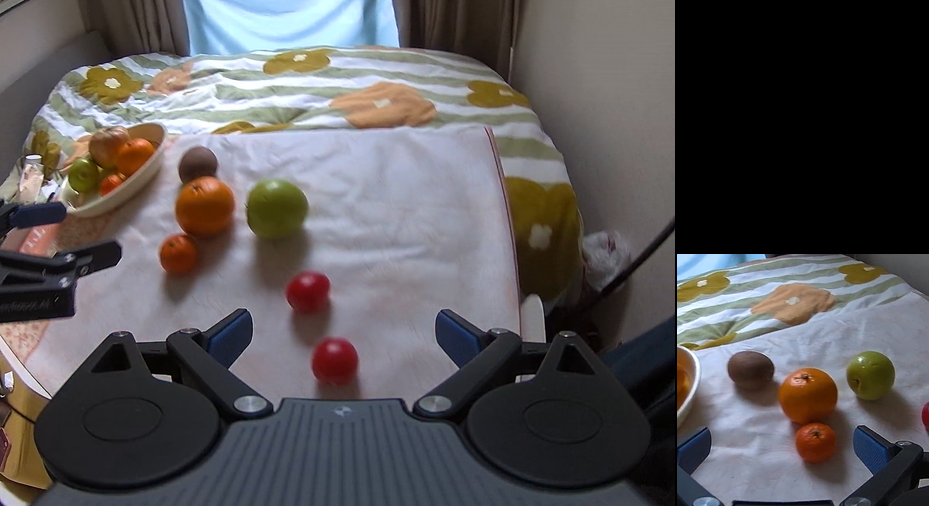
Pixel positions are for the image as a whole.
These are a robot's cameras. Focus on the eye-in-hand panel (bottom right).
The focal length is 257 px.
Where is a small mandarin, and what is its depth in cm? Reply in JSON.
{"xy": [816, 441], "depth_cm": 21.9}
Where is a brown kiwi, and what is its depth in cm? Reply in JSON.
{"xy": [750, 370], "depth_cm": 30.1}
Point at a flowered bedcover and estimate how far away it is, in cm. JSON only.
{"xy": [705, 298], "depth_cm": 97.7}
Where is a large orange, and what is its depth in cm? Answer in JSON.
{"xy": [808, 394], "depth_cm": 24.3}
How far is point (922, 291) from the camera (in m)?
0.976
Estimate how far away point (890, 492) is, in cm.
6.6
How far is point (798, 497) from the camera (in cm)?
20.6
